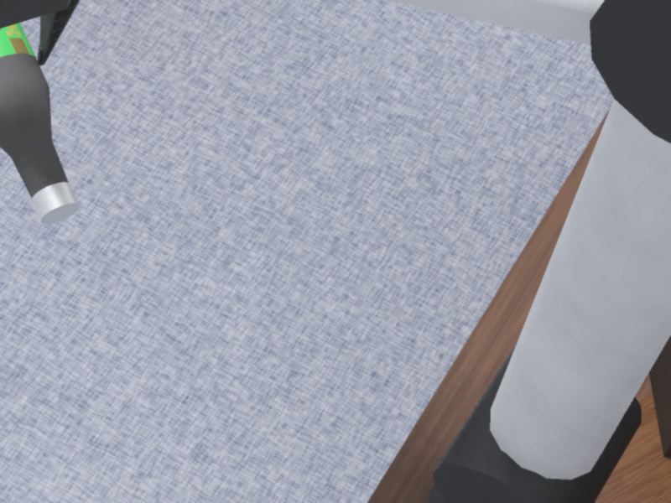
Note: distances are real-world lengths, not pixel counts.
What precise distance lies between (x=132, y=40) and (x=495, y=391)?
4.787ft

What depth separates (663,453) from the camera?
1425 millimetres

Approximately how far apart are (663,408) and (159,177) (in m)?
1.168

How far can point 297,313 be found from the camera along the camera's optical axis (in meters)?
2.337

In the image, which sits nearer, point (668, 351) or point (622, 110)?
point (622, 110)

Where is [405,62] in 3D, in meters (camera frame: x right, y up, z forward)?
(0.104, 0.280, 2.543)

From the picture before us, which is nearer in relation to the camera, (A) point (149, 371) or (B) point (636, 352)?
(B) point (636, 352)

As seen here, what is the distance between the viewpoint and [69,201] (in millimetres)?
1213

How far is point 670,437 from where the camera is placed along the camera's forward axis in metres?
1.400

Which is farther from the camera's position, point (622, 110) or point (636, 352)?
point (636, 352)

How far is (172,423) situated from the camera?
7.395ft

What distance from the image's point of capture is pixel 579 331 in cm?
97.1

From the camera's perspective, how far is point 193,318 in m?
2.330

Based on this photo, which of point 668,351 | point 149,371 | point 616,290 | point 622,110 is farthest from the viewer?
point 149,371

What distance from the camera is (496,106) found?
250.8 cm

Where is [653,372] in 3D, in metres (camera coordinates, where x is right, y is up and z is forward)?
(0.268, -0.102, 1.446)

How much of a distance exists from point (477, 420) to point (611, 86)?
0.491 meters

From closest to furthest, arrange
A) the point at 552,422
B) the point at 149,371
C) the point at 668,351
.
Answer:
the point at 552,422 → the point at 668,351 → the point at 149,371

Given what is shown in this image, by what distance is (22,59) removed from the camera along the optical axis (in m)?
1.232

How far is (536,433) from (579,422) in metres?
0.044

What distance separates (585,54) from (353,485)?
77.1 cm

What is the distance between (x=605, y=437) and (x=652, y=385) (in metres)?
0.349

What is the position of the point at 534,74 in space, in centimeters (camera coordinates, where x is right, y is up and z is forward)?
(29.4, 26.2, 253.8)
